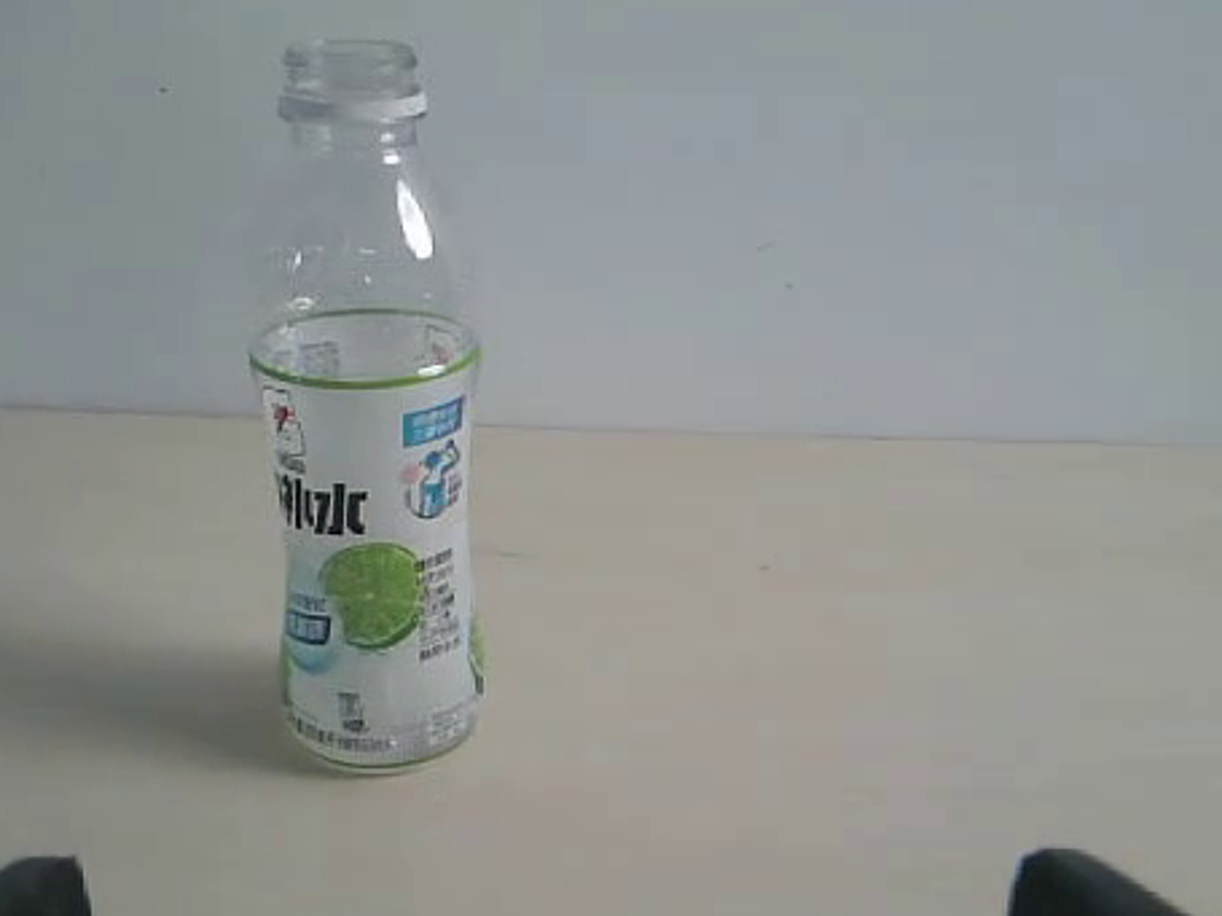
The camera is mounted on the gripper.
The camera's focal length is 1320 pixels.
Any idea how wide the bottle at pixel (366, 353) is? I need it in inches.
roughly 2.4 in
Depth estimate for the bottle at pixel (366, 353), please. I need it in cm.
roughly 37.6 cm
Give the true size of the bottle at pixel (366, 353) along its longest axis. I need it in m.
roughly 0.222 m
